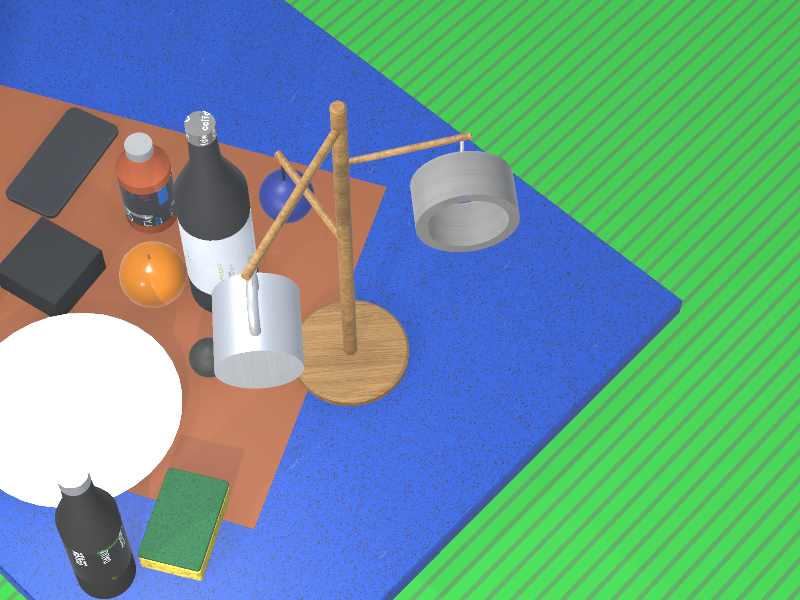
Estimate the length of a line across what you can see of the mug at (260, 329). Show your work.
Physical size ≈ 7.7 cm
Edges: (213, 332), (301, 328)
Size in pixels = √((301 - 213)² + (332 - 328)²) = 88 px
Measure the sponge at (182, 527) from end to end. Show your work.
Physical size ≈ 10.5 cm
Edges: (168, 572), (200, 475)
Size in pixels = √((200 - 168)² + (572 - 475)²) = 102 px
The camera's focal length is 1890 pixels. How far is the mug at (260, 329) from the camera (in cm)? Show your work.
Depth = focal length · physical size / size in pixels = 1890 · 7.7 / 88 = 165.4 cm
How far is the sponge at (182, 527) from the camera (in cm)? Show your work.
Depth = focal length · physical size / size in pixels = 1890 · 10.5 / 102 = 194.6 cm
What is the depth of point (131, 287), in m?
2.022
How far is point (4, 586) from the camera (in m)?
2.740
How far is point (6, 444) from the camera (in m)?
1.974
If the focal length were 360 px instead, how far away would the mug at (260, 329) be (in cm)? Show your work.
Depth = focal length · physical size / size in pixels = 360 · 7.7 / 88 = 31.5 cm
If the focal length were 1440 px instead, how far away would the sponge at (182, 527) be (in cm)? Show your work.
Depth = focal length · physical size / size in pixels = 1440 · 10.5 / 102 = 148.2 cm
